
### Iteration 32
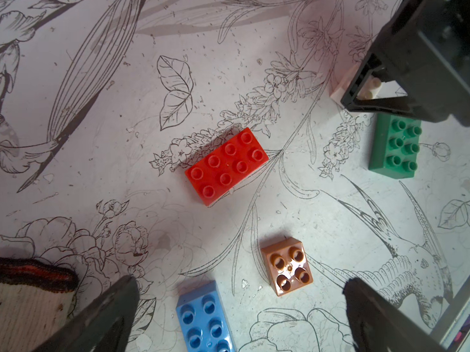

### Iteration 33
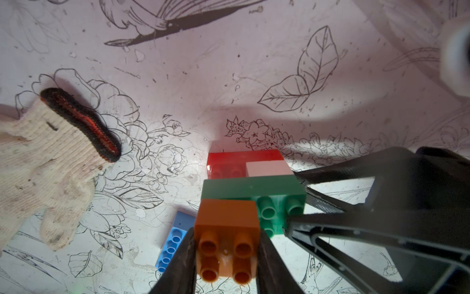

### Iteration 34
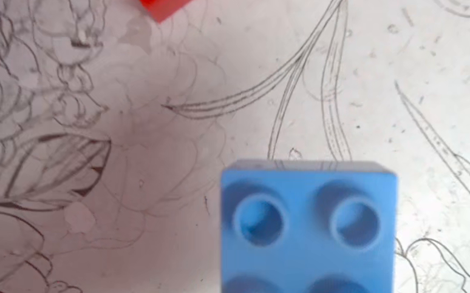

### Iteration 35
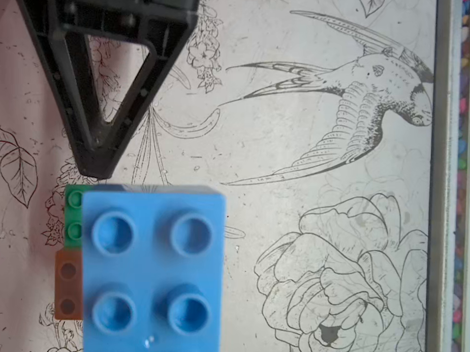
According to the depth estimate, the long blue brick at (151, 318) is 7.3 centimeters from the camera.
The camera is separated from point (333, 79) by 28.3 centimeters.
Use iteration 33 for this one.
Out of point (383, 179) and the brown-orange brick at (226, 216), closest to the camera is the brown-orange brick at (226, 216).
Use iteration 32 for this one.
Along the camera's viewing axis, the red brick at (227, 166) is 17.3 centimeters out.
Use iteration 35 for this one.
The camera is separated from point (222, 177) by 25.4 centimeters.
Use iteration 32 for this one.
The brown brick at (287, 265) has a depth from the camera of 17.0 centimeters.
